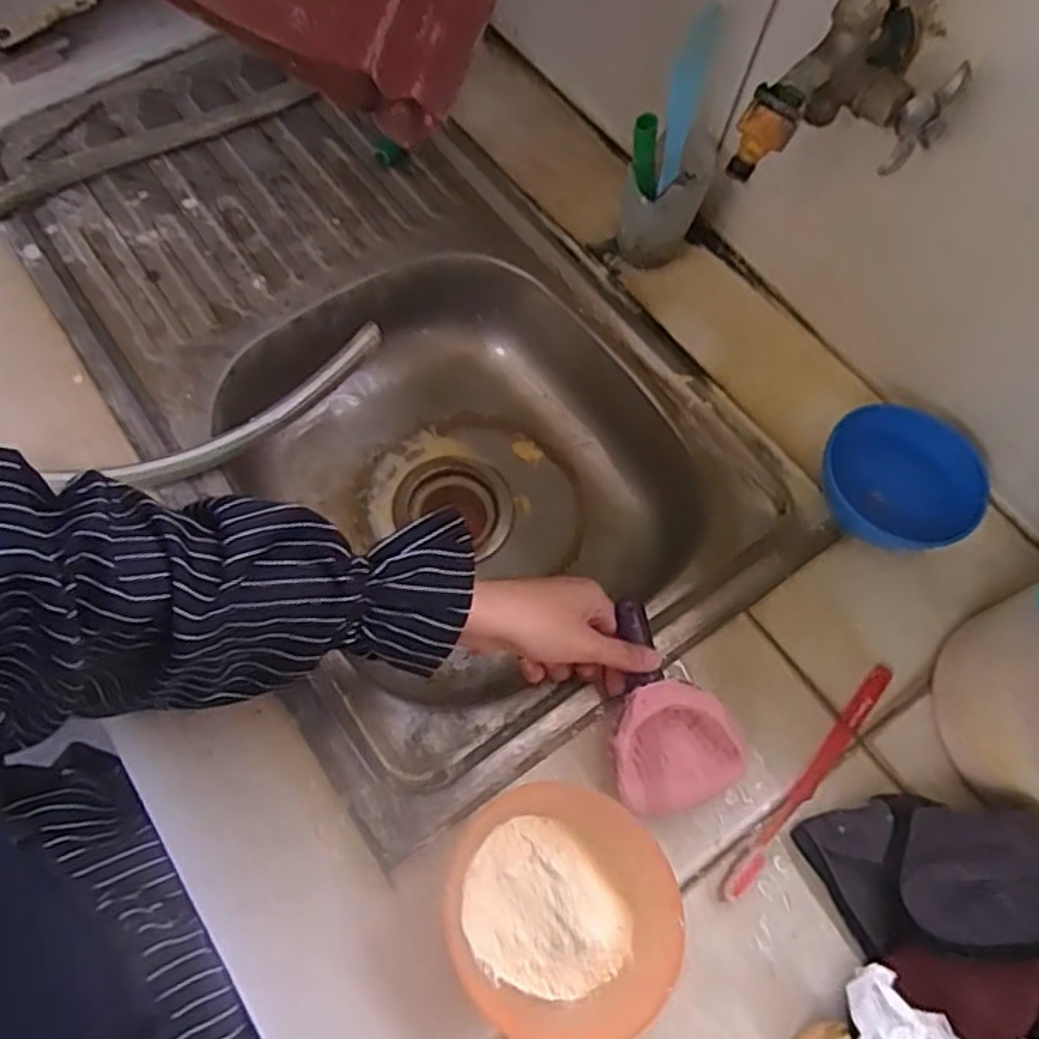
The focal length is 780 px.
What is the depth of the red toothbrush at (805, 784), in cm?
49.1
